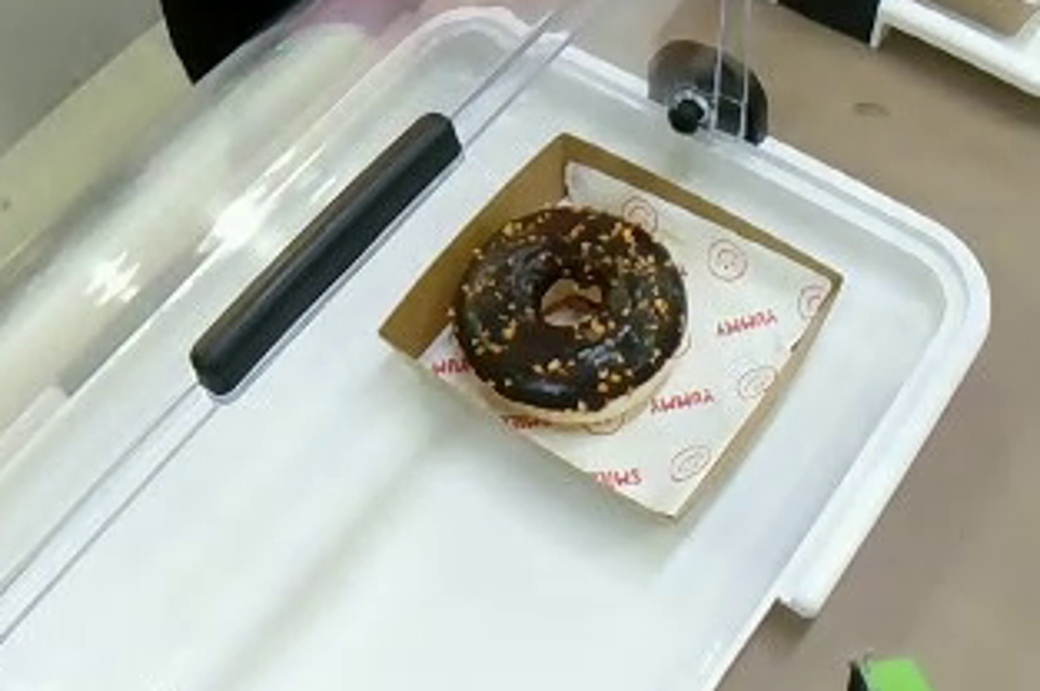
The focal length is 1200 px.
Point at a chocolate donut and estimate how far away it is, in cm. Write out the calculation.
Position in the image: (569, 303)
Opposite edges: (469, 265), (665, 363)
Span in the image = √((665 - 469)² + (363 - 265)²) = 219 px
Real span ≈ 8.9 cm
Distance from the camera = focal length × real span / span in the image = 1200 × 8.9 / 219 = 48.8 cm
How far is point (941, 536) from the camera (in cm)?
44.5
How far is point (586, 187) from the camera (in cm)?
51.9
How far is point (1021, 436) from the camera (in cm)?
46.3
